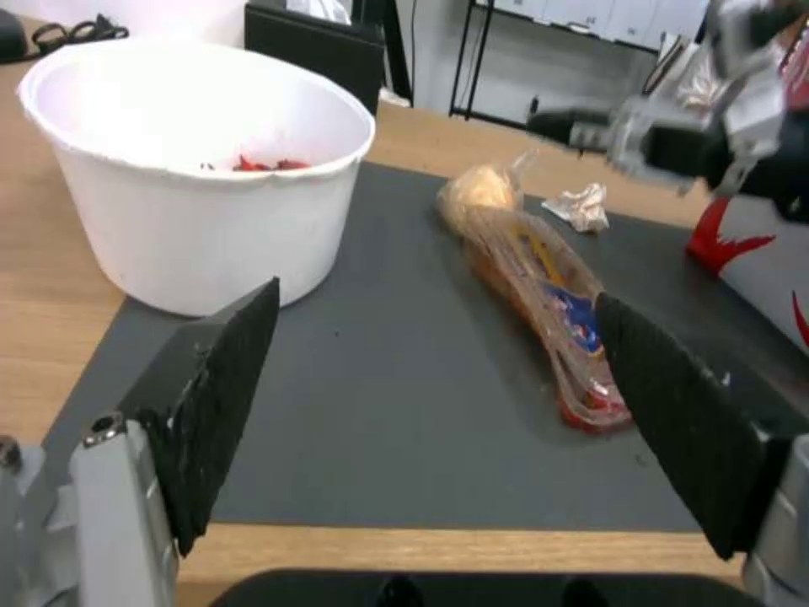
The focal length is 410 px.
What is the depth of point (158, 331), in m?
0.266
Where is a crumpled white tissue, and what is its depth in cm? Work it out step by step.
Pixel: (581, 206)
Edges: (548, 210), (604, 206)
Apparent span = √((604 − 548)² + (210 − 206)²) = 56 px
Physical span ≈ 6.9 cm
Depth = focal length × physical span ÷ apparent span = 410 × 6.9 ÷ 56 = 50.5 cm
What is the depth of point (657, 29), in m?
2.927
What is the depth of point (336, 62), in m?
0.591
